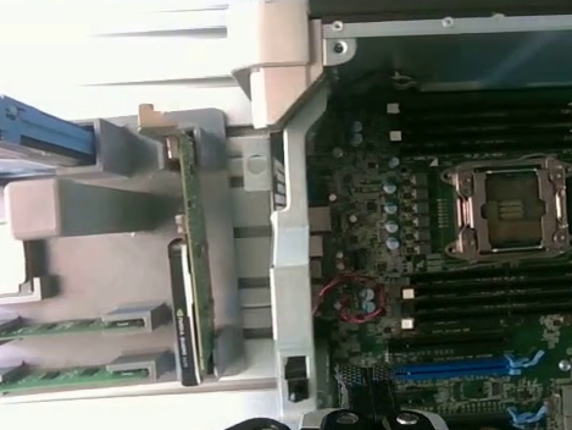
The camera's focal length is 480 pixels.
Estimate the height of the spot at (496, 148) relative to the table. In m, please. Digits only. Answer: 0.021
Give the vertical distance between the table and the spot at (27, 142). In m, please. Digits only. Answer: 0.110
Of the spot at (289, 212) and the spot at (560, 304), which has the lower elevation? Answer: spot at (560, 304)
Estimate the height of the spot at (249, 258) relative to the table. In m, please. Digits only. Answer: 0.000
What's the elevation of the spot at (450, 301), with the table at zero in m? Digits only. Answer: 0.020
